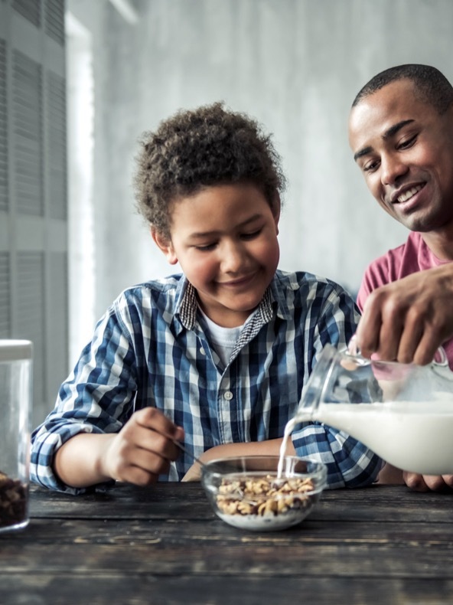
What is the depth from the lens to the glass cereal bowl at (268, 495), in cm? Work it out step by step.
Edges: (201, 484), (325, 484)
Physical size parallel to the image plane ≈ 15.1 cm
Size in the image = 325 - 201 = 124 px
Focal length ≈ 810 px
Depth = focal length · physical size / size in the image = 810 · 15.1 / 124 = 98.6 cm
